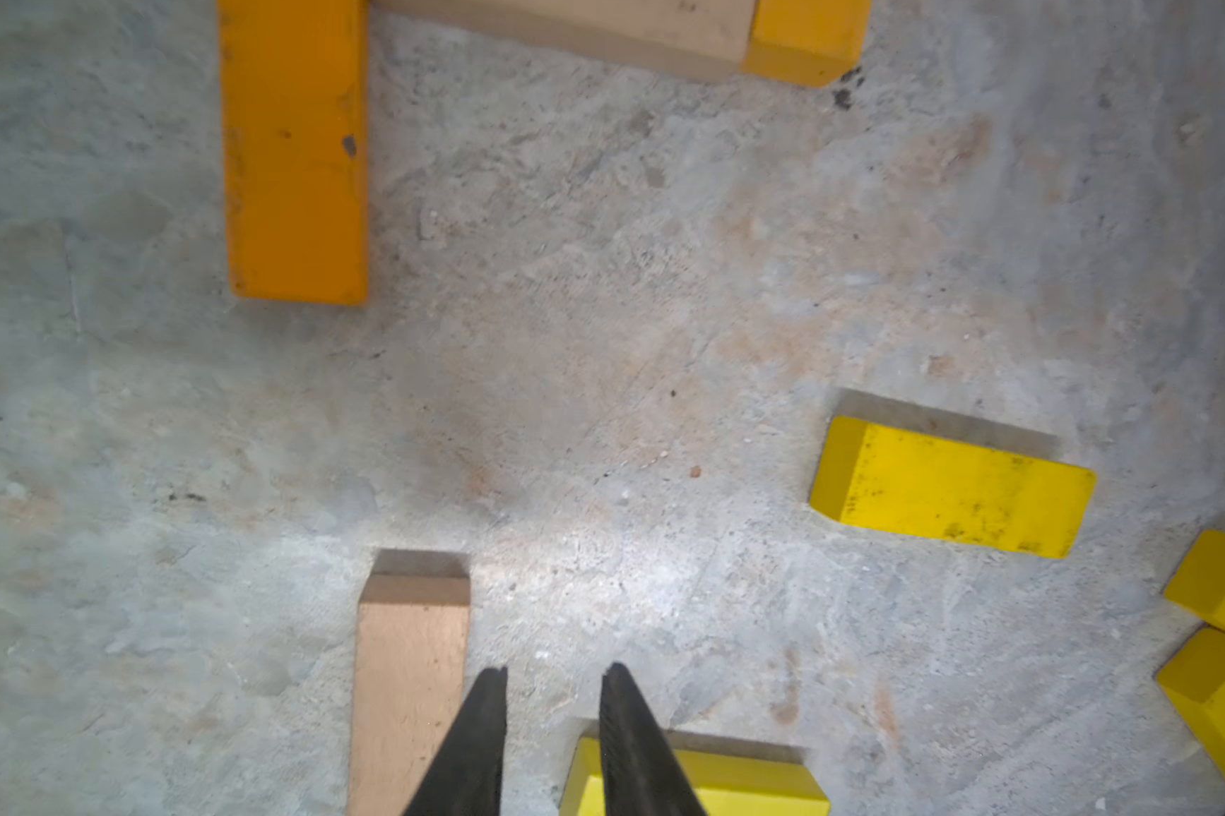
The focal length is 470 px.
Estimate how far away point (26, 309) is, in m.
0.11
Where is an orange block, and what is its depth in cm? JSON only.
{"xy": [293, 17], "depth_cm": 10.0}
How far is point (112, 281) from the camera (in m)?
0.12
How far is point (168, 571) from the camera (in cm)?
12.9
